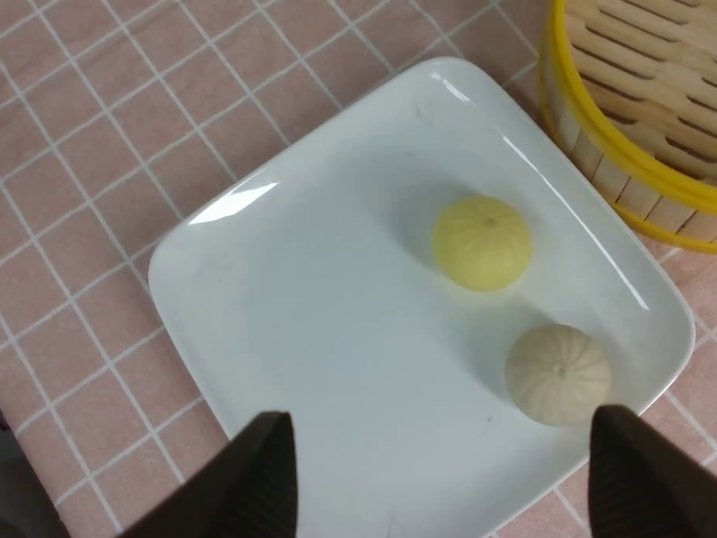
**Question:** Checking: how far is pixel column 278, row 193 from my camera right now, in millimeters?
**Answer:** 441 mm

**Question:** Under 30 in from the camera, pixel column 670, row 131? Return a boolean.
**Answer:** True

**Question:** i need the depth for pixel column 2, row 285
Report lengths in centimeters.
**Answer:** 45.7 cm

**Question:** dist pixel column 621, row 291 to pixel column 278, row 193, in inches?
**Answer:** 8.4 in

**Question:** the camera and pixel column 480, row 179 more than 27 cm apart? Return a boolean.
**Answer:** True

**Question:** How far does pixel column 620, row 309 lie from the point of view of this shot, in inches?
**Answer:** 15.2 in

